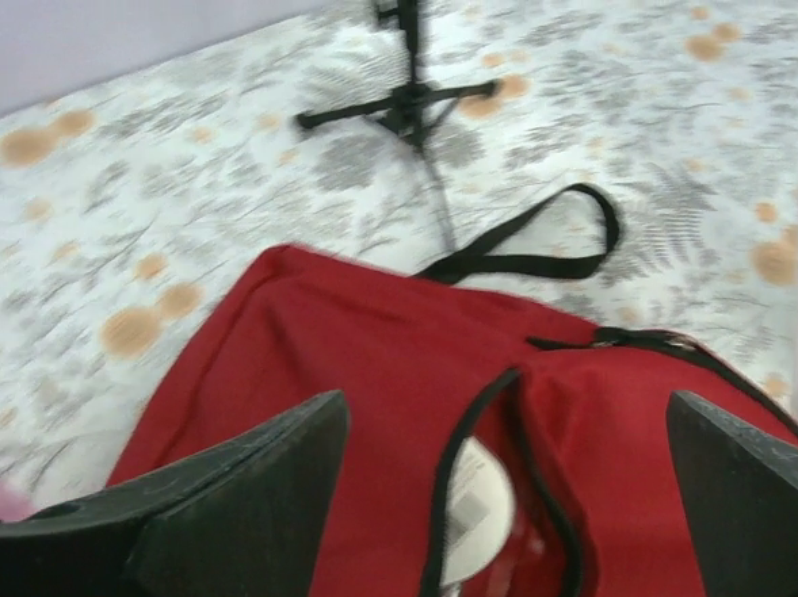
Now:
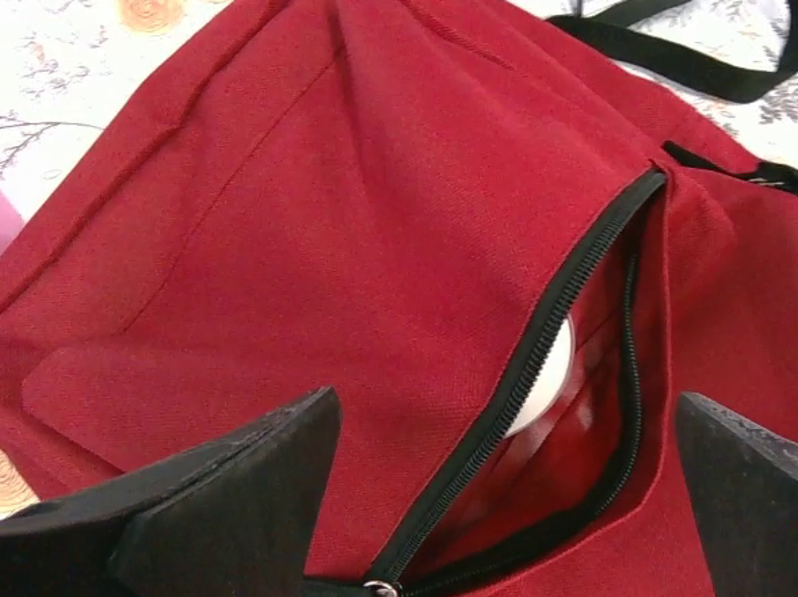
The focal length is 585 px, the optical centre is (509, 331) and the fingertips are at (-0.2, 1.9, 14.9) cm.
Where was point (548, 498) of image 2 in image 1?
out of view
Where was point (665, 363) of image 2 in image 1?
[575, 495]
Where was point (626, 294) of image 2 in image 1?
[526, 454]
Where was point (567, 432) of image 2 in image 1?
[526, 563]
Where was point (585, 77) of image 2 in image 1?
[457, 307]
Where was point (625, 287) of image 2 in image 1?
[522, 450]
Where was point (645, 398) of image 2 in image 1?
[573, 521]
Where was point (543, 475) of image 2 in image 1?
out of view
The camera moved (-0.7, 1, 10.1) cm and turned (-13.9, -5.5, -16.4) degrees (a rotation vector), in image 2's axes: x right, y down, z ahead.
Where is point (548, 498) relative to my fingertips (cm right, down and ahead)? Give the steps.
In image 1: out of view, so can't triangulate
Estimated depth ≈ 22.7 cm
Right of the camera = (x − centre x) × depth ÷ focal length = (548 − 509) × 22.7 ÷ 585 = 1.5 cm
Down from the camera = (y − centre y) × depth ÷ focal length = (498 − 331) × 22.7 ÷ 585 = 6.5 cm
Offset = (right, down, depth) − fingertips = (1.5, 6.5, 22.7) − (-0.2, 1.9, 14.9) = (1.7, 4.6, 7.8) cm
Between the fingers? no
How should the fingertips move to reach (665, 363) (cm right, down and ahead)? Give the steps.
In image 1: (575, 495)
Lens distortion: small
With the camera's turn undone = (575, 495) rotated by (13.9, 5.5, 16.4) degrees = (600, 371)
Shift in x = 600 − 665 = -65 px
Pixels from centre = 600 − 509 = 91 px
Depth = (focal length × move right − pixels from centre × move ahead) ÷ shift = (585 × (-0.7) − 91 × 10.1) ÷ (-65) = (-409.5 − 919.1) ÷ (-65) = -1328.6 ÷ (-65) = 20.4 cm
Right of the camera = (x − centre x) × depth ÷ focal length = (665 − 509) × 20.4 ÷ 585 = 5.4 cm
Down from the camera = (y − centre y) × depth ÷ focal length = (363 − 331) × 20.4 ÷ 585 = 1.1 cm
Offset = (right, down, depth) − fingertips = (5.4, 1.1, 20.4) − (-0.2, 1.9, 14.9) = (5.6, -0.8, 5.5) cm
Between the fingers? no
